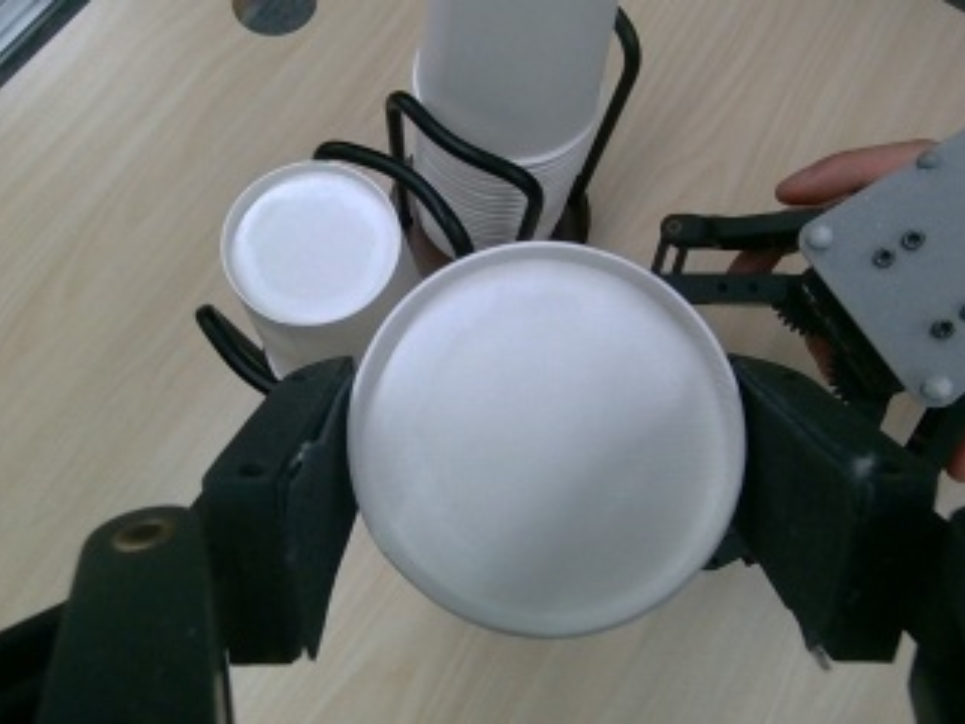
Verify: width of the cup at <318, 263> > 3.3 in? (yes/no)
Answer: No
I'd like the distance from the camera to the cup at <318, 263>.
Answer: 7.7 in
